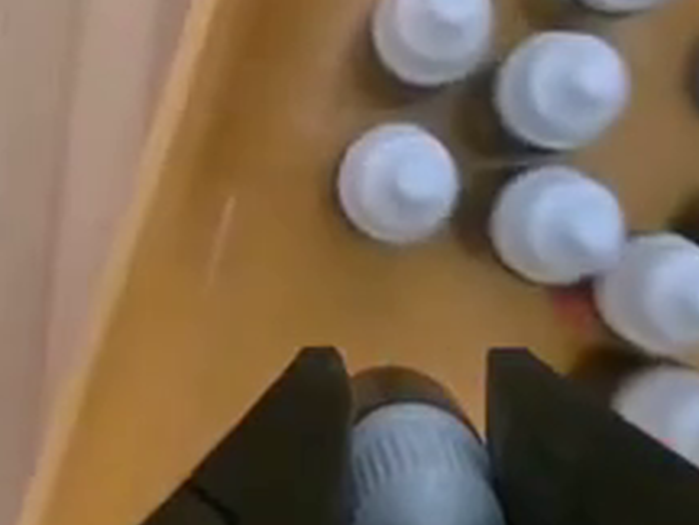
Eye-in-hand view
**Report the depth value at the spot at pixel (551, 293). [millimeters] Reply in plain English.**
From where the picture was taken, the spot at pixel (551, 293) is about 188 millimetres away.

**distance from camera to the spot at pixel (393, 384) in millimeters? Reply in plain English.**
The picture puts the spot at pixel (393, 384) at a depth of 107 millimetres.

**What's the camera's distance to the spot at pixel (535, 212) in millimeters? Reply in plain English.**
From where the picture was taken, the spot at pixel (535, 212) is about 153 millimetres away.

